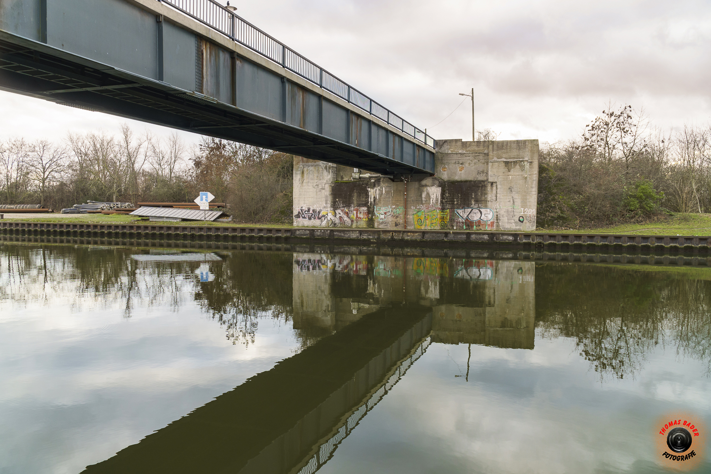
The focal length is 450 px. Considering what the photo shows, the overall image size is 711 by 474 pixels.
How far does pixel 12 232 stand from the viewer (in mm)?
45062

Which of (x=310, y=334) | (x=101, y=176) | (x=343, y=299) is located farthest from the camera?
(x=101, y=176)

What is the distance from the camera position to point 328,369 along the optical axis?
739 cm

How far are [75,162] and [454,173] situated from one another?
59.1m

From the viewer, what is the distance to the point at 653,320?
10.7 meters

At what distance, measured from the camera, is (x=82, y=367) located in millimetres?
7141

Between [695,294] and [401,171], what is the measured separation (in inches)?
856

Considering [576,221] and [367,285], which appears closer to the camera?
[367,285]

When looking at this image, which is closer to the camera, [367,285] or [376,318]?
[376,318]

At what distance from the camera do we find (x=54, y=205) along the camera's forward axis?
2552 inches

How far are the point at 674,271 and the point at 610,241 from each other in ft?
30.7

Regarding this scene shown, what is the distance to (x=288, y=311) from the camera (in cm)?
1156

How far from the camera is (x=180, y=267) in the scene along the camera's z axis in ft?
65.8

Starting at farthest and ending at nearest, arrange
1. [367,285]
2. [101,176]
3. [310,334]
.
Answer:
[101,176]
[367,285]
[310,334]

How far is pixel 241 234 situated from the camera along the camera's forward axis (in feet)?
121

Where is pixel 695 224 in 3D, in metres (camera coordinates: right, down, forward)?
(24.29, -0.86, 31.88)

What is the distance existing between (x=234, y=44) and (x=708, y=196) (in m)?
44.8

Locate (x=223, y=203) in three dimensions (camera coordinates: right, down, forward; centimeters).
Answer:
(-1457, -368, 4909)

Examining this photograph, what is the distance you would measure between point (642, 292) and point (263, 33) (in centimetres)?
1445

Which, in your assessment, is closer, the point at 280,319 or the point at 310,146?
the point at 280,319

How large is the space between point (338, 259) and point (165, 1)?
15.6 meters

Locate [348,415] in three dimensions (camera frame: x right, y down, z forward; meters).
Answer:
(-0.09, 2.33, 5.80)

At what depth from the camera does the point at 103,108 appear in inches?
493
